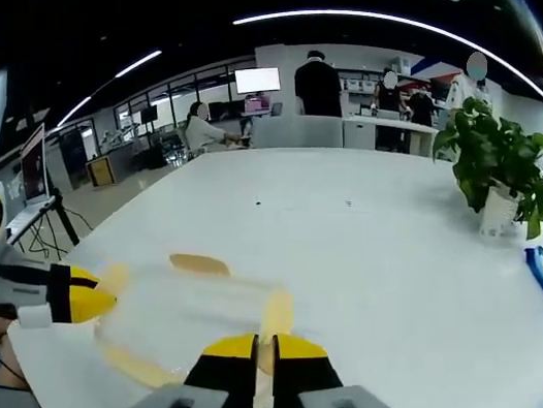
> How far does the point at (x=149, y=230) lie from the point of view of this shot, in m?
I'd say 0.449 metres.
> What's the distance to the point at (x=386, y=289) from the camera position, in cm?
The camera is 25.0 centimetres from the point at (x=386, y=289).
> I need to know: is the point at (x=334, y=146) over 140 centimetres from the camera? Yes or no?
no
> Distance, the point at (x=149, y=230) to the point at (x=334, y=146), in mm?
approx 857 millimetres
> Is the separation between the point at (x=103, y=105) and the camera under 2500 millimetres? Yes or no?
no
